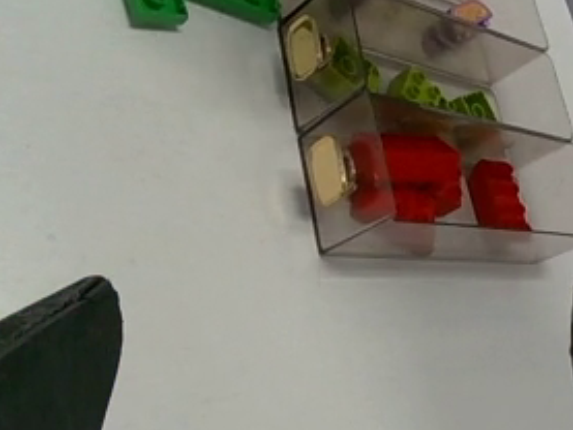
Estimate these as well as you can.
what is distance between point [40, 151] and point [540, 96]
Give it in m.
Close to 0.392 m.
From where this photo was taken, how far away is point [540, 96] in m?
Roughly 0.621 m.
As seen in the photo, which lies farther from the camera: point [317, 362] or point [555, 141]?
It would be point [555, 141].
What's the distance to point [40, 151] from the camera position in m?
The camera is 0.398 m from point [40, 151].
